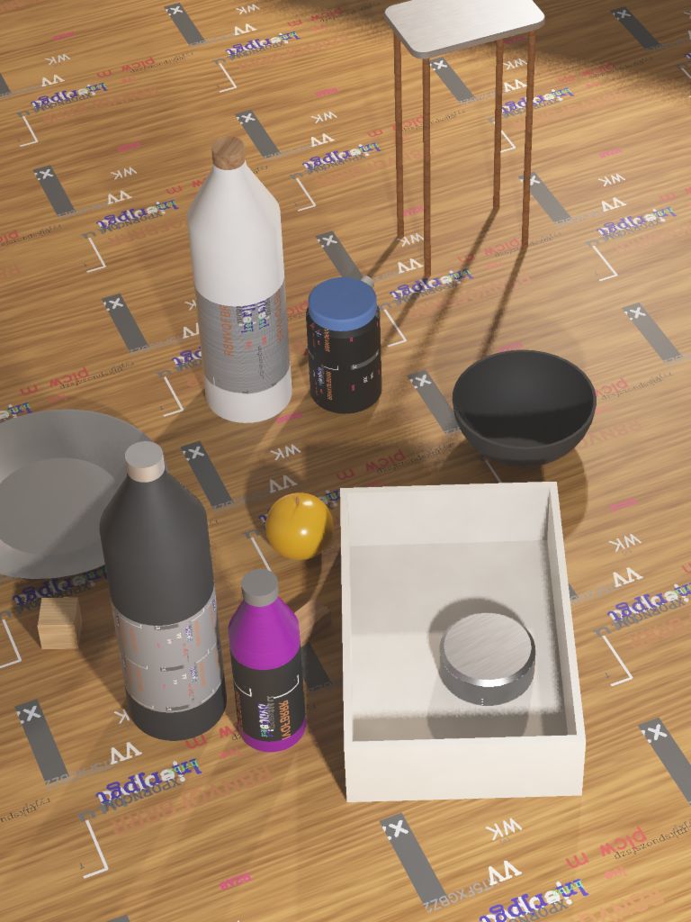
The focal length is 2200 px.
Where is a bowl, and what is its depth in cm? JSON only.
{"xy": [524, 407], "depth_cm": 219.6}
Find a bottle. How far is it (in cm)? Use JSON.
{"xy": [163, 600], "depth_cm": 179.3}
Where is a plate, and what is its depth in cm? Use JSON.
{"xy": [58, 489], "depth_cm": 214.0}
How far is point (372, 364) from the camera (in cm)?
216.8
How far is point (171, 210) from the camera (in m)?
2.447
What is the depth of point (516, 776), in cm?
185.0
